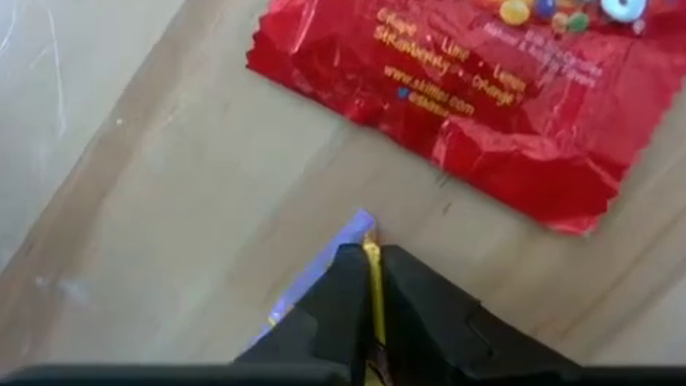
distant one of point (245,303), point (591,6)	point (245,303)
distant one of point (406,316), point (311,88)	point (311,88)
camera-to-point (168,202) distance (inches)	4.5
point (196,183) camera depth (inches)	4.4
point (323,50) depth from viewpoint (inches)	3.9
